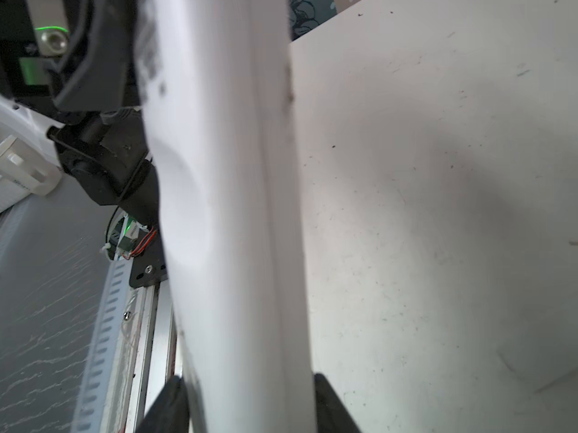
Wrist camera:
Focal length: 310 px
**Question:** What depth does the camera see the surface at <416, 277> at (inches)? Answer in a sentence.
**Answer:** From where the picture was taken, the surface at <416, 277> is about 9 in away.

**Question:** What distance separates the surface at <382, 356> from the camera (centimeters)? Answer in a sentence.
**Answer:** The estimated depth of the surface at <382, 356> from the camera is 21 cm.

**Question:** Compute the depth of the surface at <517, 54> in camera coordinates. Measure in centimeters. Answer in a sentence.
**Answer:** The surface at <517, 54> has a depth from the camera of 31 cm.

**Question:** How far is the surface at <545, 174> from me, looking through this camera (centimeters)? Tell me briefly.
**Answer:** The surface at <545, 174> sits 24 cm from the camera.

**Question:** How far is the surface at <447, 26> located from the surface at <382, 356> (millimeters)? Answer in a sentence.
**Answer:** In the real scene, the surface at <447, 26> and the surface at <382, 356> are separated by 347 mm, point to point.

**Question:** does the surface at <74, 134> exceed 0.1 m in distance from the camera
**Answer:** yes

